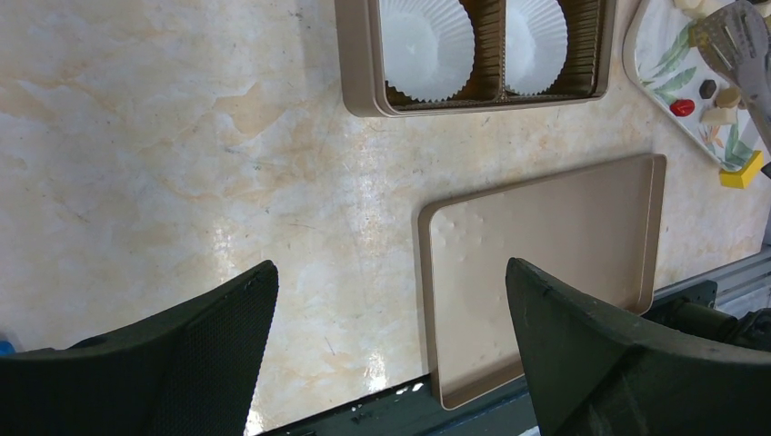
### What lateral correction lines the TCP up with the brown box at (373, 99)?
0.4 inches to the left

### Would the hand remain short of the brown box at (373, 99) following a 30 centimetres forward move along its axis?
No

